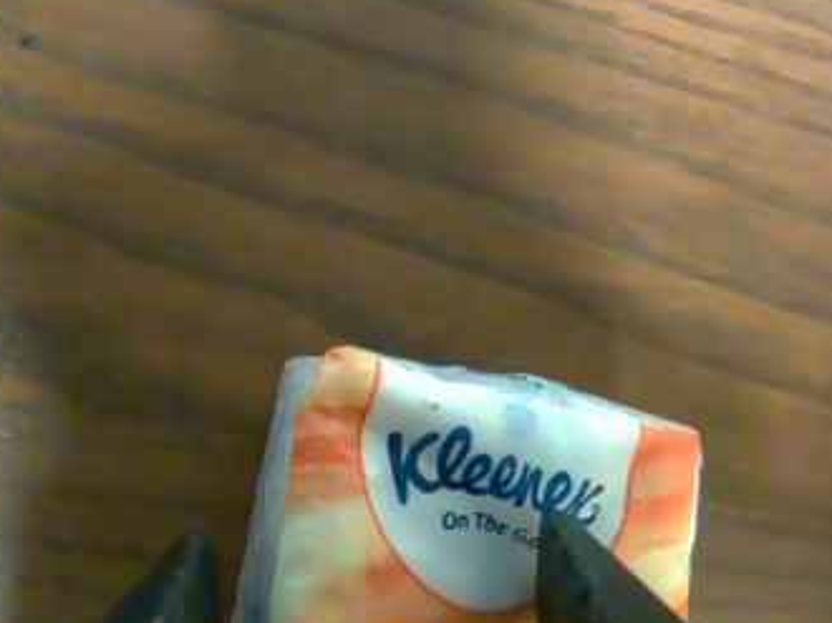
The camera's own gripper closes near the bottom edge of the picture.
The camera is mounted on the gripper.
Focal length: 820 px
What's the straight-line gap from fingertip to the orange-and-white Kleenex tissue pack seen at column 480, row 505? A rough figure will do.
2 cm away.

